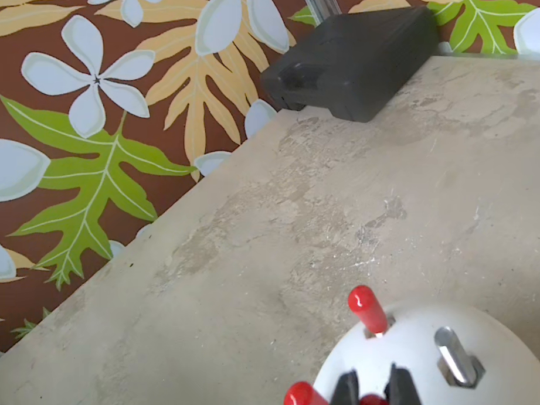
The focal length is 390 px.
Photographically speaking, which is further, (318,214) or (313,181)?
(313,181)

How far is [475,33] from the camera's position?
19.20 inches

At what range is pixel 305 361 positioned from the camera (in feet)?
1.050

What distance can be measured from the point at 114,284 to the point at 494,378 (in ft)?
1.697

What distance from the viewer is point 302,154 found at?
0.536m

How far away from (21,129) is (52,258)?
6.73 inches

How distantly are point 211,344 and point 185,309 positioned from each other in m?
0.070

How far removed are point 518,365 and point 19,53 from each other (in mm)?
620

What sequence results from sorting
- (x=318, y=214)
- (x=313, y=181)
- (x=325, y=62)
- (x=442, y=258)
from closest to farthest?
(x=442, y=258) → (x=318, y=214) → (x=313, y=181) → (x=325, y=62)

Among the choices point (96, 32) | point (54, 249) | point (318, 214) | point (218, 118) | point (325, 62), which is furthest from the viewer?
point (218, 118)

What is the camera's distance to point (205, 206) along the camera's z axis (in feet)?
1.911

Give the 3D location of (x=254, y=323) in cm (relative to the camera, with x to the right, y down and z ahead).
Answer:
(-0.9, 10.1, 38.2)

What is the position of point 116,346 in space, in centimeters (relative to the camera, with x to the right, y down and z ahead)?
(-15.0, 13.8, 47.8)

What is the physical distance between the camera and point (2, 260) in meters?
0.623

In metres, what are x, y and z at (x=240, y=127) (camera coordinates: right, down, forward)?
(-0.044, -0.124, 0.721)

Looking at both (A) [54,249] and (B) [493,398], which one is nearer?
(B) [493,398]

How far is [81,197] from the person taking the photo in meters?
0.643

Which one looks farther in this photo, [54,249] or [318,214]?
[54,249]

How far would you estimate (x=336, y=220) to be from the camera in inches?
15.99

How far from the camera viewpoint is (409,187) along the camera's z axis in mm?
377

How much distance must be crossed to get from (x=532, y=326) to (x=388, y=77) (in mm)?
349

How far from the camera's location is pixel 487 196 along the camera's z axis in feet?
1.026

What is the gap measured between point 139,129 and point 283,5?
307mm
